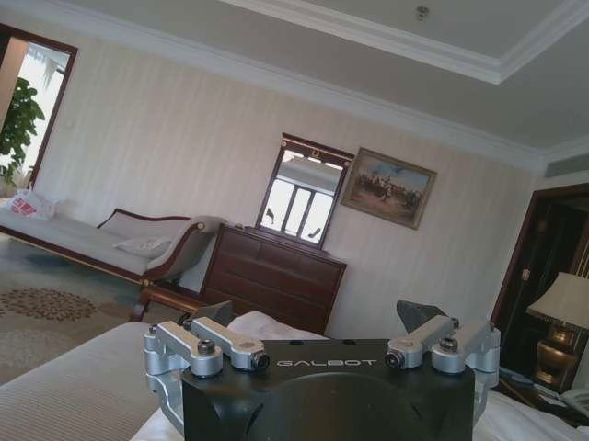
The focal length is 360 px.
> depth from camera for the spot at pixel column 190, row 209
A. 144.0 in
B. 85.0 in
A
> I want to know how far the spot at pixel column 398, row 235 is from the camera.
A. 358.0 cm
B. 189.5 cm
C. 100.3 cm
A
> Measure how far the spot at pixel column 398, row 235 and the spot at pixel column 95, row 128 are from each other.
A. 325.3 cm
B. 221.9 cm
A
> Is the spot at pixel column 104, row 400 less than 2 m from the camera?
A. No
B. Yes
B
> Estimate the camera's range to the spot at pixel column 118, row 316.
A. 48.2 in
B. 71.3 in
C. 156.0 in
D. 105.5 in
D
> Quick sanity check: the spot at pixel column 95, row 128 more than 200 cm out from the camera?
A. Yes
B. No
A
